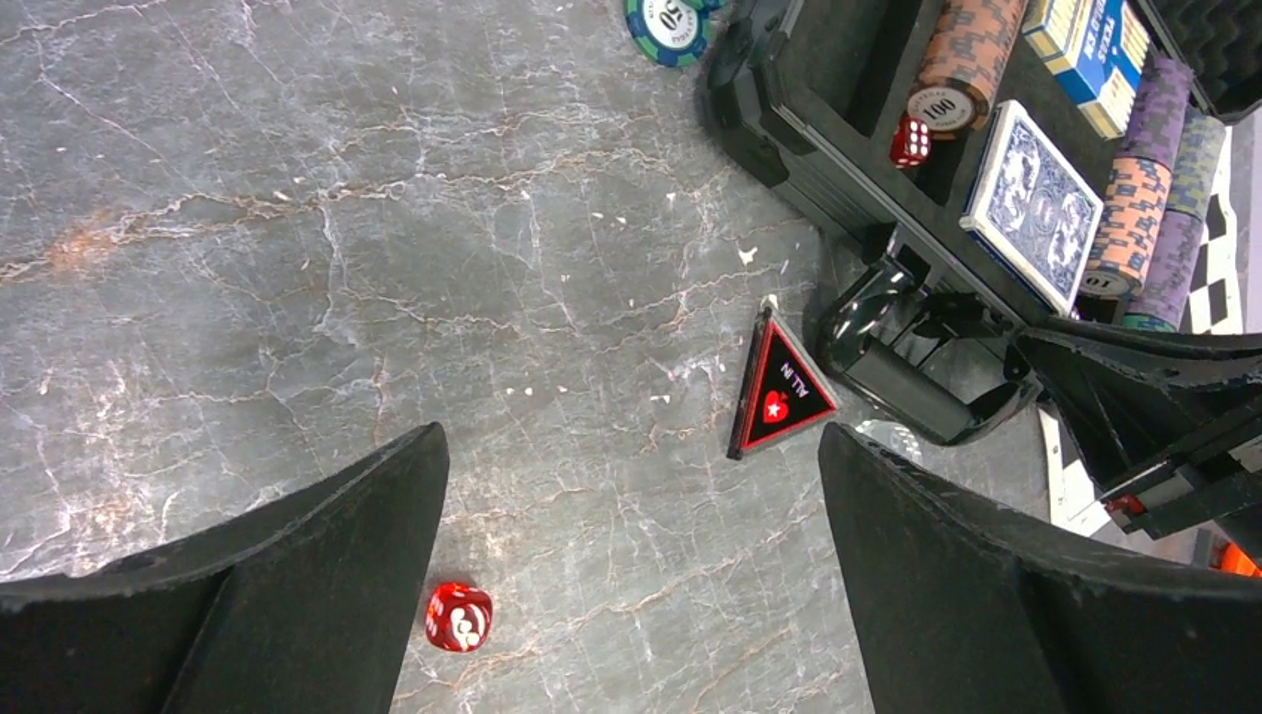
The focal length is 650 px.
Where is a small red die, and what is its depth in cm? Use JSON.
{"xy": [457, 613], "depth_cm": 21.1}
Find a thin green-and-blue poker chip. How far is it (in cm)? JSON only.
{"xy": [676, 40], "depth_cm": 26.3}
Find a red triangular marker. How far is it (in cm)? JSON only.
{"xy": [786, 394], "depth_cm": 29.4}
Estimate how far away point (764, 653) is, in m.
0.302
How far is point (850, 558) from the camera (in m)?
0.129
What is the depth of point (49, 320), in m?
0.171
